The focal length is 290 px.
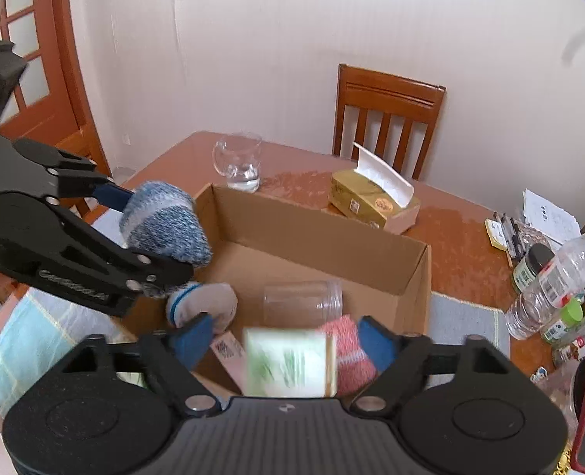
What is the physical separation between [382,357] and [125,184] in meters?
0.625

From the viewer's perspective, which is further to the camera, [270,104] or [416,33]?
[270,104]

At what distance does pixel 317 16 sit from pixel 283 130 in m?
0.527

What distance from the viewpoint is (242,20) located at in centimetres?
90.4

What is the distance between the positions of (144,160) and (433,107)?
1677 millimetres

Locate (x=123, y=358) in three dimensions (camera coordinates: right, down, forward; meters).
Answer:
(-0.052, 0.036, 0.072)

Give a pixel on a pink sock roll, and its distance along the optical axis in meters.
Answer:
(348, 354), 0.281 meters

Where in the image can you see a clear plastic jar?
(302, 303)

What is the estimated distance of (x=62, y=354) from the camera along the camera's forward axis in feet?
0.902

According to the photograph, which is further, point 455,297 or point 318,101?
point 318,101

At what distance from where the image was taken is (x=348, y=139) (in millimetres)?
1057

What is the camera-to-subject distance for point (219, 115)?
49.64 inches

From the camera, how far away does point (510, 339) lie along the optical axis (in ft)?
1.048

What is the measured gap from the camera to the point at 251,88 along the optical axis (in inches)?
43.74

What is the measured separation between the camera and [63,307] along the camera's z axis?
1.074 ft

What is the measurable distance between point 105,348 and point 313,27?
1128 mm

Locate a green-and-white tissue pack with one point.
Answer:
(286, 362)

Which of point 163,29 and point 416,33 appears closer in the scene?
point 416,33

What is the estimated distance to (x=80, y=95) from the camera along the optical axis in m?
1.323

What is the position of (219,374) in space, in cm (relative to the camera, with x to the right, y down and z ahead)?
(-8.1, 15.2, 28.8)
